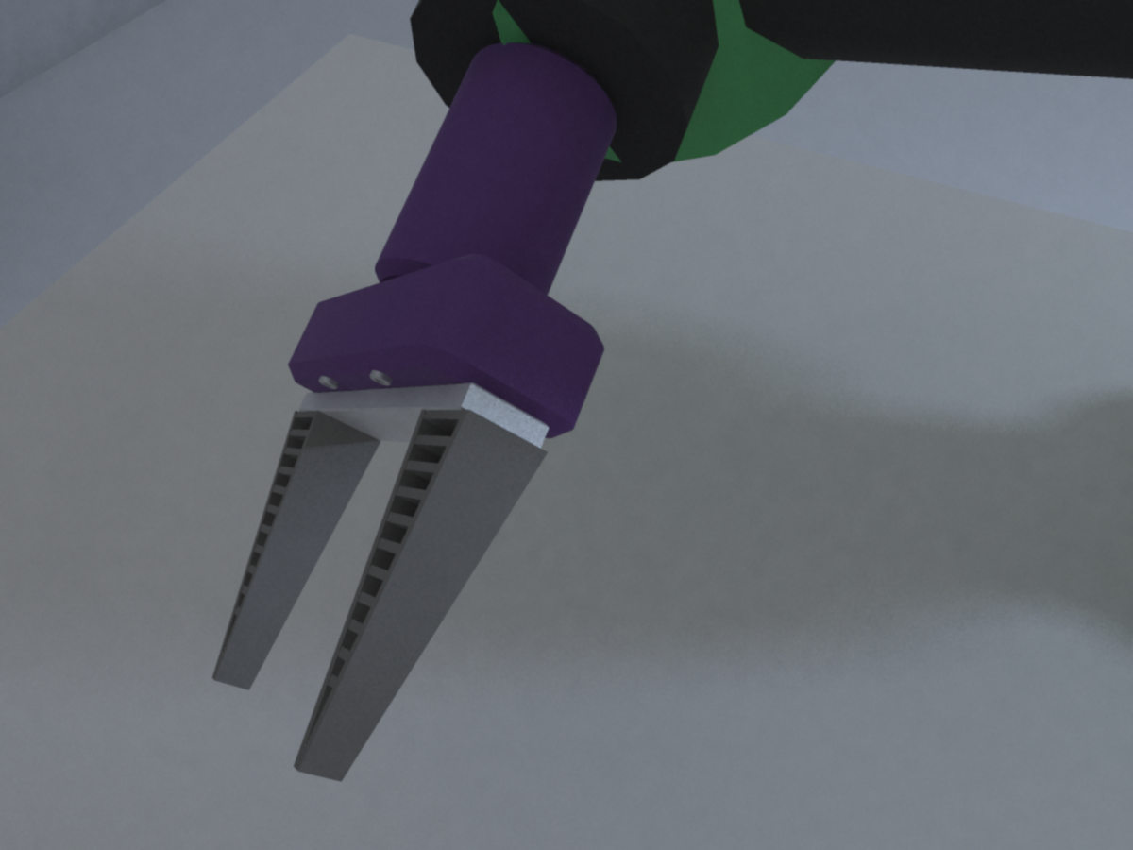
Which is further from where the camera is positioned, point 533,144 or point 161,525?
point 161,525

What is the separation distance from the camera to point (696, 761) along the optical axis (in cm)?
31.1

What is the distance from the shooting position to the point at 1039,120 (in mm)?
1722

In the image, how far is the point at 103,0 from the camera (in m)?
1.958

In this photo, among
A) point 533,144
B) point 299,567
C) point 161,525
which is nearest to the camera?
point 533,144

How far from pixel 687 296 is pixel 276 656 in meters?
0.266

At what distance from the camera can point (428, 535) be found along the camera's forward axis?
0.544 ft

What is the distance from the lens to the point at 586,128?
0.719ft

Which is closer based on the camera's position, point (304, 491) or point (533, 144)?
point (533, 144)

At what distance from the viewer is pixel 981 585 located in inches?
13.79

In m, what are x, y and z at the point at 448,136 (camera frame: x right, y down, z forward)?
(-0.030, -0.072, 0.215)

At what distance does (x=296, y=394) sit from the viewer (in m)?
0.419

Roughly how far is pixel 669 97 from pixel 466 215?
0.063 meters

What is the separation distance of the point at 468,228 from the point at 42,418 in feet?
1.027

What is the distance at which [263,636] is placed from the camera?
227mm

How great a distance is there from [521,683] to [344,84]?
0.436m

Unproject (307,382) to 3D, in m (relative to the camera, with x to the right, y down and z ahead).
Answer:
(-0.071, -0.012, 0.236)

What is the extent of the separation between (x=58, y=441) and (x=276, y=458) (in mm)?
106

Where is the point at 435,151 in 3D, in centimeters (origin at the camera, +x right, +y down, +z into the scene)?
(-3.3, -6.9, 21.6)

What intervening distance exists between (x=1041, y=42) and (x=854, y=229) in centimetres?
28.1

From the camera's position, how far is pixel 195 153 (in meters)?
1.713

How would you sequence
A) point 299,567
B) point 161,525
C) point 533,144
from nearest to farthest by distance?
point 533,144 < point 299,567 < point 161,525
